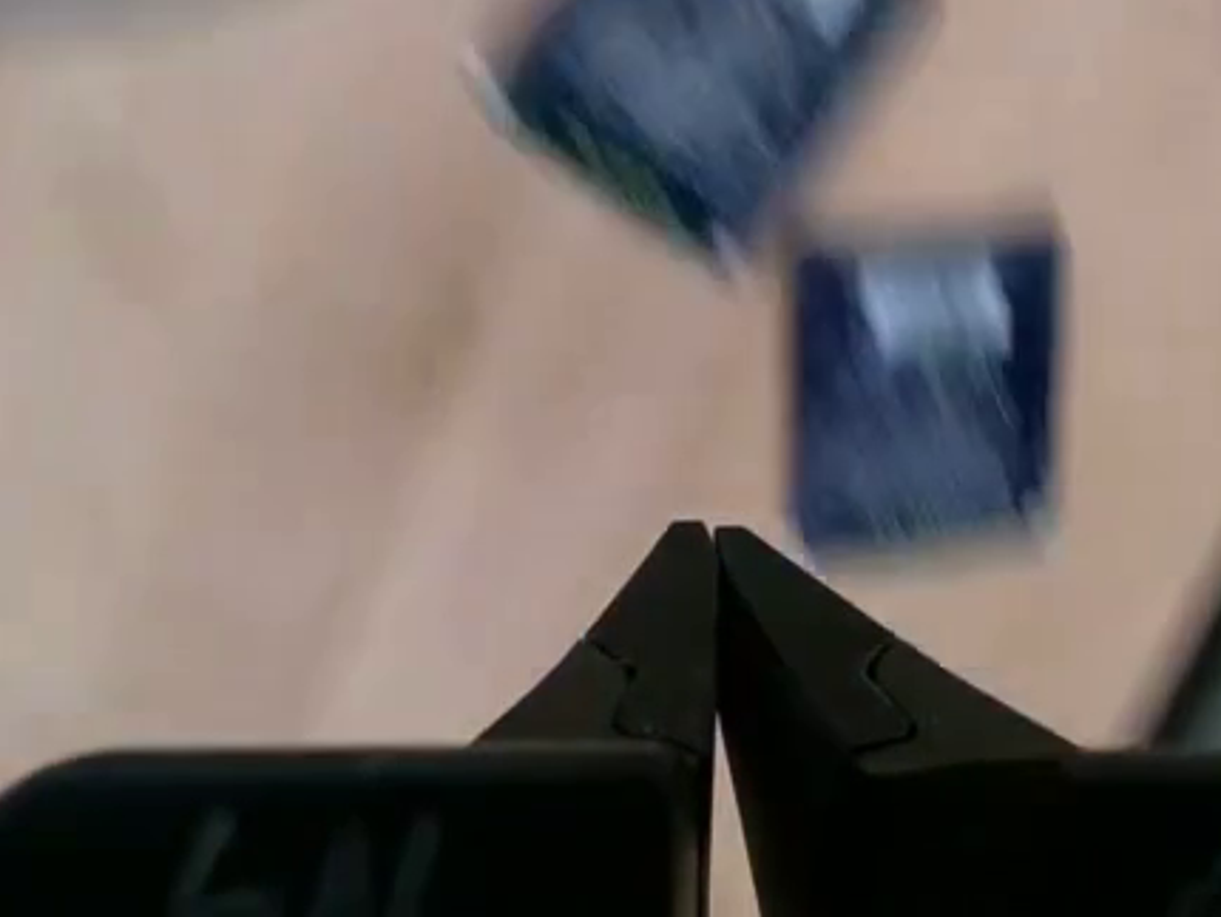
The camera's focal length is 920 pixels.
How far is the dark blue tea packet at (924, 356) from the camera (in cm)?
21.2
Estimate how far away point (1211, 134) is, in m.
0.21
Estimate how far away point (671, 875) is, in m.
0.04
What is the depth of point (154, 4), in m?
0.17
